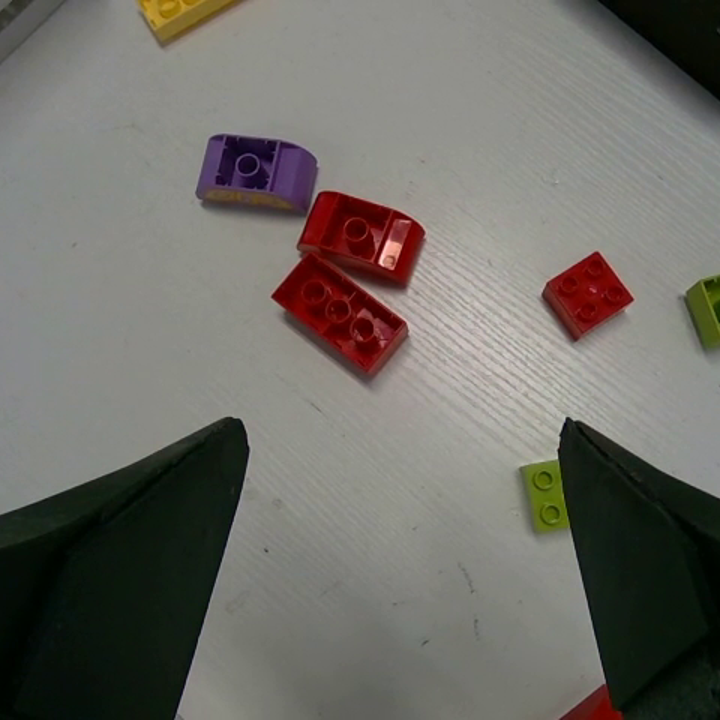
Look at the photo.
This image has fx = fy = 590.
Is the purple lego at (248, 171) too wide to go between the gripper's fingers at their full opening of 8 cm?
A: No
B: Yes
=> A
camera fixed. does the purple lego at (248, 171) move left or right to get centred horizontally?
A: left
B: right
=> B
